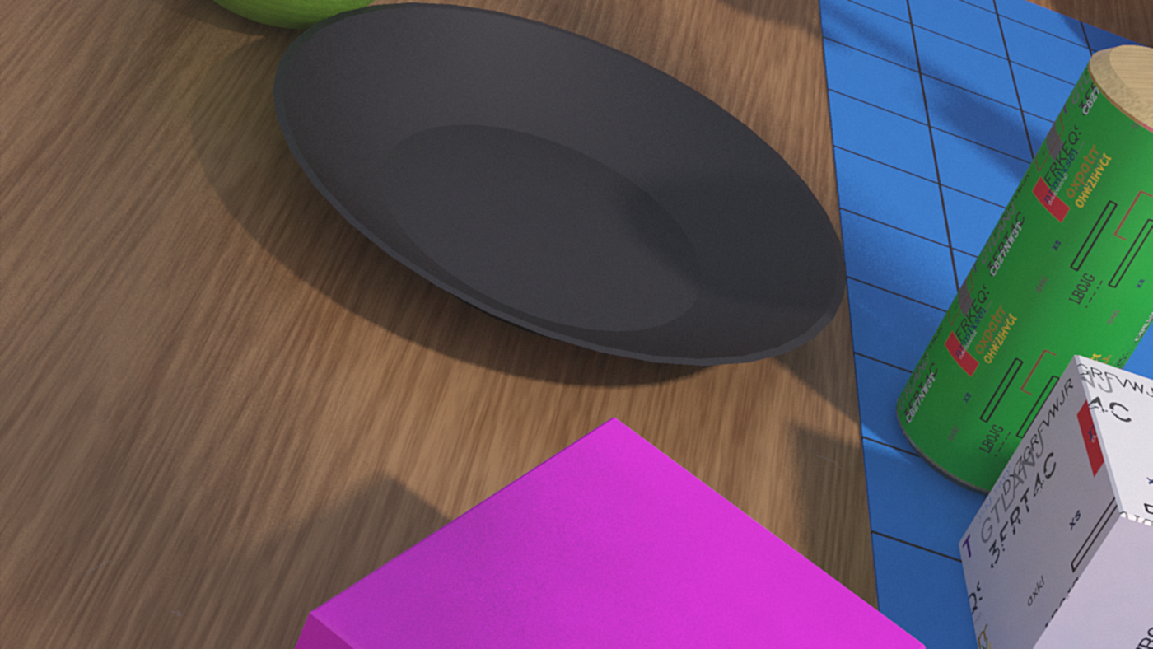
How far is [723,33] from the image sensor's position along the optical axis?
34.49 inches

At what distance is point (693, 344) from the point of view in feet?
2.17

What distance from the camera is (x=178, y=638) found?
0.51m

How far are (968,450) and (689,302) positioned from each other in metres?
0.10

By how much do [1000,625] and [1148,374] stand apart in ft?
0.67

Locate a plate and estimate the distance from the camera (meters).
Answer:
[559,184], 0.726 meters

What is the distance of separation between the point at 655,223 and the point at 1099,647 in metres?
0.22

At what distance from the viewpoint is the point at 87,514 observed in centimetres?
52.8

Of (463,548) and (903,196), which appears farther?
(903,196)

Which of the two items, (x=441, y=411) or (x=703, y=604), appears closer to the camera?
(x=703, y=604)

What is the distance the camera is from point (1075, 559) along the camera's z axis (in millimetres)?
570

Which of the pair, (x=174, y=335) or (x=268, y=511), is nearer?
(x=268, y=511)

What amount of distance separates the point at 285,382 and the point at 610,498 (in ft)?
0.40

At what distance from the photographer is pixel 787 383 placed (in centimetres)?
68.8

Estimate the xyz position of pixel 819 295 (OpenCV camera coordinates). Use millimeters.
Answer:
(75, -9, 692)

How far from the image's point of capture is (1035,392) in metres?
0.65

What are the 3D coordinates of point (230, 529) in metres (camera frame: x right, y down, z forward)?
(-0.084, 0.050, 0.542)

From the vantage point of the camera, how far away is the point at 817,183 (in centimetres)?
80.3
